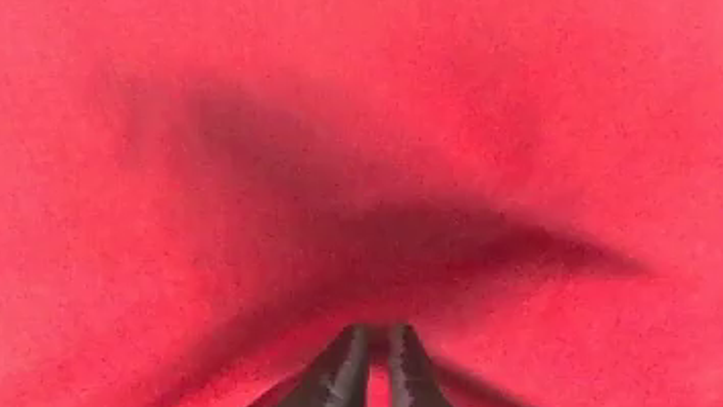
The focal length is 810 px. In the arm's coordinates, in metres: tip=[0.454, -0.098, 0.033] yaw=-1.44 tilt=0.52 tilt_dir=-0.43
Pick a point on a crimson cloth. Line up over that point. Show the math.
Crimson cloth: pixel (634, 72)
Where the gripper would land: (368, 322)
Error right in the image ≈ 0.048 m
Error up in the image ≈ 0.046 m
Image right, in the arm's axes = (cos(yaw), sin(yaw)) = (cos(-1.44), sin(-1.44)) = (0.130, -0.991)
Image up, in the arm's axes = (-sin(yaw), cos(yaw)) = (0.991, 0.130)
Move = error right * image right + error up * image up = 0.048 * (0.130, -0.991) + 0.046 * (0.991, 0.130) = (0.052, -0.042) m
Goal = tip + move = (0.454, -0.098) + (0.052, -0.042) = (0.506, -0.140) m
Distance to move = sqrt(0.052^2 + (-0.042)^2) = 0.067 m
Lined up before moving (within 0.02 m)? 0.067 >= 0.02, so no
